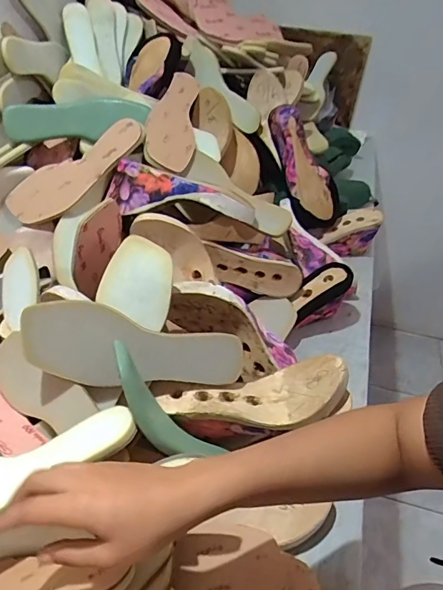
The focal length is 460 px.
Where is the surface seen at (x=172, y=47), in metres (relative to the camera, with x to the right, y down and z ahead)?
(-0.094, -0.474, 0.875)

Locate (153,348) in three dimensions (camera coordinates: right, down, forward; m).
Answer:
(-0.075, 0.059, 0.506)

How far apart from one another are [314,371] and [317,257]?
0.987 feet

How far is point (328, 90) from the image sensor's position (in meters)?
1.142

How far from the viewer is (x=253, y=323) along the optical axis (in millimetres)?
594

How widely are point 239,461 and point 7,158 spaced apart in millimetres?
606

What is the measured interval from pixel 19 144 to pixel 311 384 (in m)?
0.589

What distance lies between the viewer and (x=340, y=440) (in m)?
0.370

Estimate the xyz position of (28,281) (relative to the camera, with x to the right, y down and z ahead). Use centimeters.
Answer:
(-25.3, -1.8, 59.9)

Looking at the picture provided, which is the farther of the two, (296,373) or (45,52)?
(45,52)

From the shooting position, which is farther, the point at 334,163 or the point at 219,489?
the point at 334,163

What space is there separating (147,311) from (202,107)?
48.2 cm

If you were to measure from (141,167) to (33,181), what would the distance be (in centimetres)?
17.1

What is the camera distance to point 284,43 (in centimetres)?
108.2

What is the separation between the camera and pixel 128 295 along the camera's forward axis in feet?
1.738

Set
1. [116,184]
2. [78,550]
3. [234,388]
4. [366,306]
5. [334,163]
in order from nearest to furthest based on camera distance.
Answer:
1. [78,550]
2. [234,388]
3. [116,184]
4. [366,306]
5. [334,163]

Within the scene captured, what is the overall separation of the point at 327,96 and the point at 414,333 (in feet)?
3.071

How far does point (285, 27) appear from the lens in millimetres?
1136

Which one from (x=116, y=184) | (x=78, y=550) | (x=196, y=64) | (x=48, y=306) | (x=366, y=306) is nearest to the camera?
(x=78, y=550)

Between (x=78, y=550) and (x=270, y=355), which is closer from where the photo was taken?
(x=78, y=550)

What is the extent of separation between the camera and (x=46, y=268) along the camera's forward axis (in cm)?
69.6

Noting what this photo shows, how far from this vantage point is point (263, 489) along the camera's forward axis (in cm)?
33.7

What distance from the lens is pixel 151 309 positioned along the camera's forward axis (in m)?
0.529
